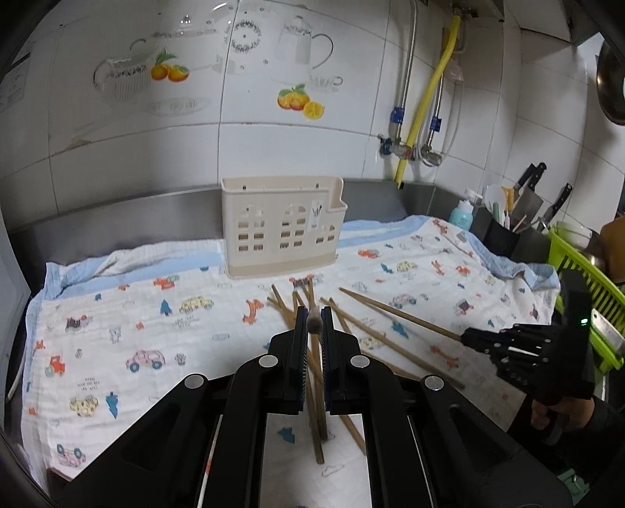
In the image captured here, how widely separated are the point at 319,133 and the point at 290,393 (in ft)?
1.522

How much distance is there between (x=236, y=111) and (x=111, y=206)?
0.262 m

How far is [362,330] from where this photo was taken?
30.4 cm

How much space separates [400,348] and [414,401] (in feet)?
0.789

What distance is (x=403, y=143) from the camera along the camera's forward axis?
0.555 metres

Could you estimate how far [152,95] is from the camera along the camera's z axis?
247mm

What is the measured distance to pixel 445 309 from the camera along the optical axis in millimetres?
357

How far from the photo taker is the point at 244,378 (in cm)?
6.9

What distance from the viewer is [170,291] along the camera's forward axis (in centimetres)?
30.5

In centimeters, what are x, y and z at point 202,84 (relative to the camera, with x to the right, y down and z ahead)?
(-17.9, -26.8, 28.1)

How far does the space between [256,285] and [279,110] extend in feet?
0.997

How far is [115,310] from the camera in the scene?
24.6cm

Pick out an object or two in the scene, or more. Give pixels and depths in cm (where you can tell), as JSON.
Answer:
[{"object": "blue bottle", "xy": [461, 215], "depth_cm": 56.7}, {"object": "green dish rack", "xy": [603, 296]}, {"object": "yellow hose", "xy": [424, 108], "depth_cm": 46.6}, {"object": "cartoon-printed cloth", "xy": [117, 332], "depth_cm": 22.0}, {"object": "beige plastic utensil holder", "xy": [282, 230], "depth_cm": 34.2}]

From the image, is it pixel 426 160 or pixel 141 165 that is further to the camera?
pixel 426 160

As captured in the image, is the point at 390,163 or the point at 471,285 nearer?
the point at 471,285

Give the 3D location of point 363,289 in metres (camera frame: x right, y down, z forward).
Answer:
(0.077, 0.058, 0.377)

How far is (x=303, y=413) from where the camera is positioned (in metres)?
0.199

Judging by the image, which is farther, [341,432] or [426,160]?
[426,160]
